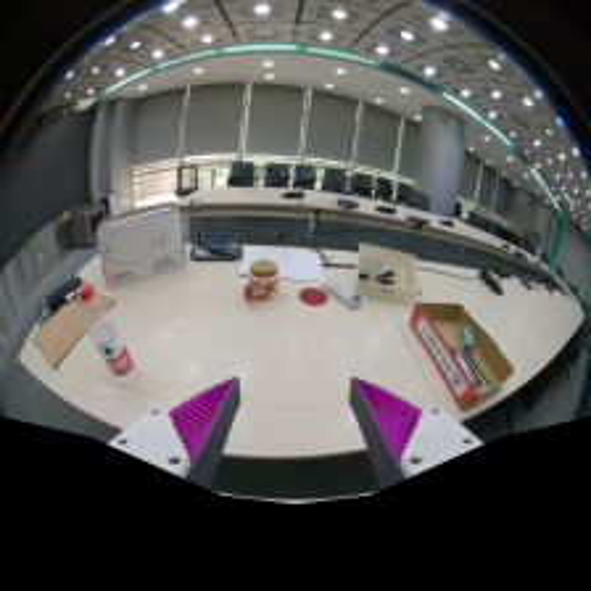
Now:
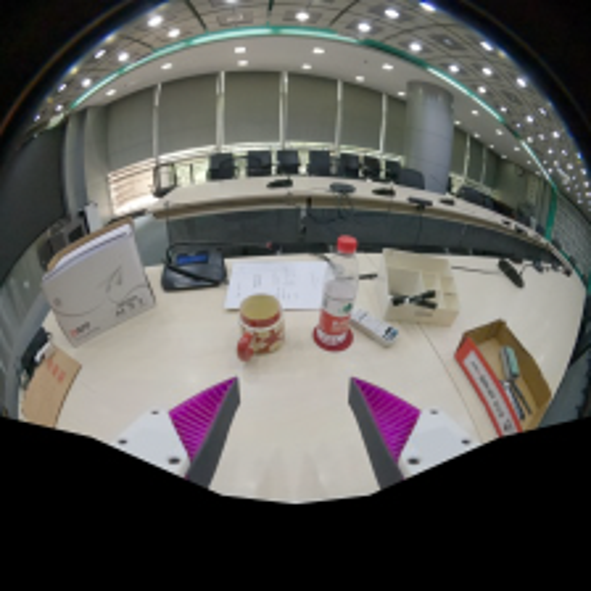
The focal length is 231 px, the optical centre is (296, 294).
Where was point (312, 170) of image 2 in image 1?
[326, 186]
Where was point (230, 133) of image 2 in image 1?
[253, 143]
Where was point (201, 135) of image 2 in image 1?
[225, 142]
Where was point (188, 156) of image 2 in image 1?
[211, 162]
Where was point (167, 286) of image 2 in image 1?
[195, 256]
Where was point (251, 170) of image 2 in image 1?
[269, 180]
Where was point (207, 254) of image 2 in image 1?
[228, 238]
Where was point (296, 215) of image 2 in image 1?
[306, 224]
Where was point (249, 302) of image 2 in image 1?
[256, 262]
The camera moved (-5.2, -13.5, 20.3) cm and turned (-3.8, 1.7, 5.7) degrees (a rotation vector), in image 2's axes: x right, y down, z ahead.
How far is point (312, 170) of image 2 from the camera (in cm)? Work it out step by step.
In image 1: (326, 186)
Lens distortion: too large to triangulate
Depth ≈ 437.5 cm
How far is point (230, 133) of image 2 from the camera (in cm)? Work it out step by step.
In image 1: (253, 143)
Lens distortion: too large to triangulate
Depth ≈ 378.4 cm
